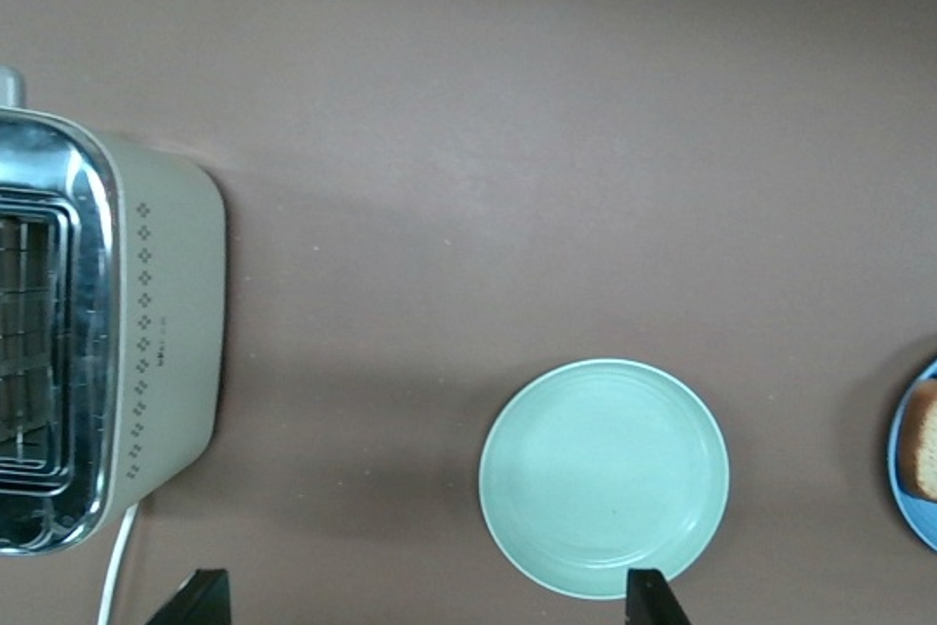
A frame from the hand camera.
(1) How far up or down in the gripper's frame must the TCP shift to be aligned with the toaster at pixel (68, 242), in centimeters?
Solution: up: 9.1 cm
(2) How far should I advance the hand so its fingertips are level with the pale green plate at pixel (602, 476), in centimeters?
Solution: about 38.3 cm
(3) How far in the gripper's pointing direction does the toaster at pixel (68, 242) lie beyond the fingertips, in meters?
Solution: about 0.204 m
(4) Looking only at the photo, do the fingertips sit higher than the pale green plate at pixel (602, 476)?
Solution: no
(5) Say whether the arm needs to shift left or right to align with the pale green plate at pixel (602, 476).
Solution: right
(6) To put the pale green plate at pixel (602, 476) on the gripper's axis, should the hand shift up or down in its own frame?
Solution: down
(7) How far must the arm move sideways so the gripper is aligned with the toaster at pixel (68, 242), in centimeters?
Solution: left: 20.8 cm
